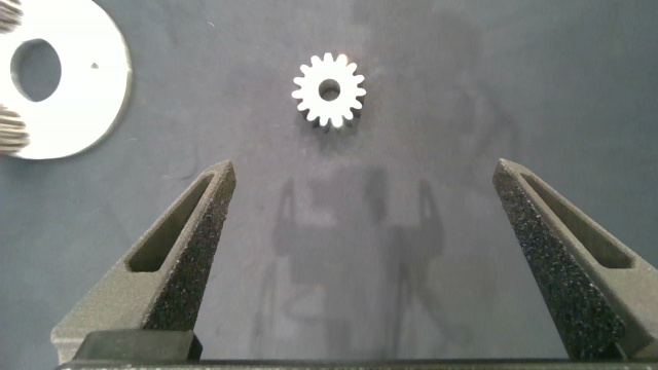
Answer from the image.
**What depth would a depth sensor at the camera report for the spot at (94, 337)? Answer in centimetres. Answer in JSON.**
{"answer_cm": 6.2}

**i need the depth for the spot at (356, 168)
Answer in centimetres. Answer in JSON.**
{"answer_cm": 26.1}

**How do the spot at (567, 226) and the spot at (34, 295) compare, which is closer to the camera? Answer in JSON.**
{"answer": "spot at (567, 226)"}

